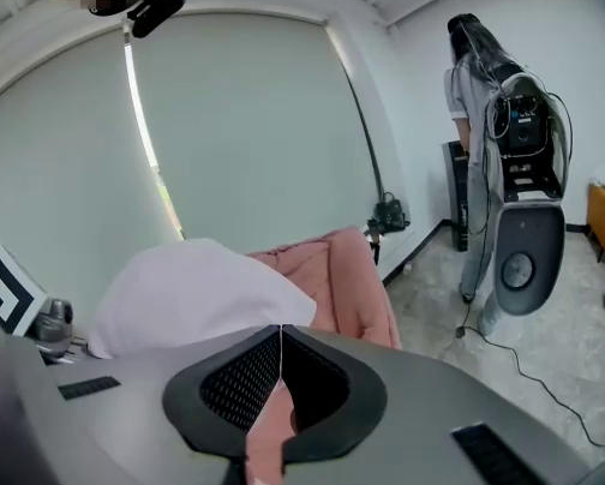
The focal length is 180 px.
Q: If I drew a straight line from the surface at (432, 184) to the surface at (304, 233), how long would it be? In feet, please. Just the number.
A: 5.7
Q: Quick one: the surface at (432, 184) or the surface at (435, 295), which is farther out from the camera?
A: surface at (432, 184)
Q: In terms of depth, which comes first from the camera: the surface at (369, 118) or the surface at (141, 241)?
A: surface at (141, 241)
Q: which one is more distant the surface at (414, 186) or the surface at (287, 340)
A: surface at (414, 186)
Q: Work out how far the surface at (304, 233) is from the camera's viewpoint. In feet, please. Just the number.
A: 4.1
